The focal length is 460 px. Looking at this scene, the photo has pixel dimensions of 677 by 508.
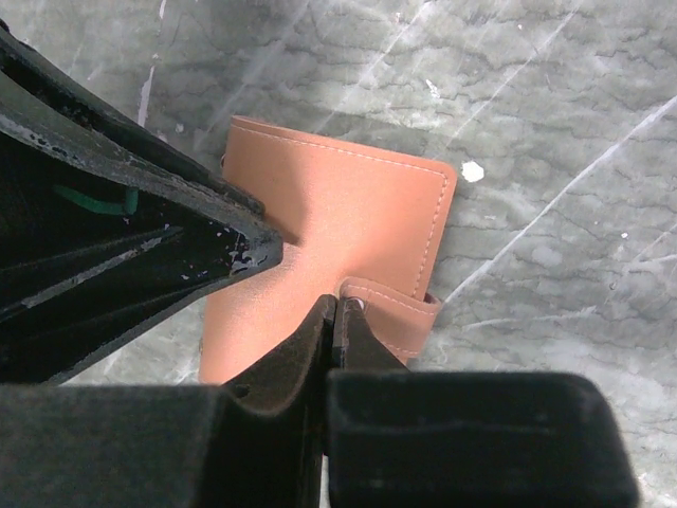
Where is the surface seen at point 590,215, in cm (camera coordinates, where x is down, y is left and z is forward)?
(-1.3, -8.5, 15.0)

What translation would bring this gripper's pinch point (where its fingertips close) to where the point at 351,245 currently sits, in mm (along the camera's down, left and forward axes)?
(-21, -4, 3)

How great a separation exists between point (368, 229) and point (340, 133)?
0.115ft

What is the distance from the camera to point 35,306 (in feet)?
0.355

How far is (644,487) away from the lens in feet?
0.588

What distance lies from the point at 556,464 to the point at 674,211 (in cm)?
15.1

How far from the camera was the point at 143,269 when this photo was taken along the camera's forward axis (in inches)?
4.69

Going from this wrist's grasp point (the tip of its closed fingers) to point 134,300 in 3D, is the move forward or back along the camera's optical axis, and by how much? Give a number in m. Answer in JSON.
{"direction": "back", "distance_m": 0.027}

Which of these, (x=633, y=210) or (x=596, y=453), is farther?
(x=633, y=210)

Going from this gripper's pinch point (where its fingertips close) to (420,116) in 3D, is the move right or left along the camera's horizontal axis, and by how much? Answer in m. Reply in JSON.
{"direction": "right", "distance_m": 0.027}

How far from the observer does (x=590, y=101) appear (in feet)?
0.455

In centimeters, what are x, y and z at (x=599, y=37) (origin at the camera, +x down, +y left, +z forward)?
(-6.5, -7.8, 13.3)

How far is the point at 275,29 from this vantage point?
0.150 m

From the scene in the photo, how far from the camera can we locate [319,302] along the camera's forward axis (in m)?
0.144

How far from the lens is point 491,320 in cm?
16.9

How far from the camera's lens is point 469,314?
17.0 cm

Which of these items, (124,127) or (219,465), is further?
(124,127)

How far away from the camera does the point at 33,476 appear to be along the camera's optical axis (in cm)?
3.1

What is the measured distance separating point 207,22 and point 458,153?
95 mm

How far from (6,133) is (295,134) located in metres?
0.082

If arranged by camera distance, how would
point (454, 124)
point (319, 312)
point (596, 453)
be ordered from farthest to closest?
point (454, 124), point (319, 312), point (596, 453)

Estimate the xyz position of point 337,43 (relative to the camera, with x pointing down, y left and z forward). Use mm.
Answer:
(-68, 0, 148)

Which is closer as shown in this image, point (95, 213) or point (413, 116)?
point (95, 213)

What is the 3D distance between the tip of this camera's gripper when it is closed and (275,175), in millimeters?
49

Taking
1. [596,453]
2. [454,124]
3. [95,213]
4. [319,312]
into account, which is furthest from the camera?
[454,124]

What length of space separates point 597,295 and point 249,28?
0.494ft
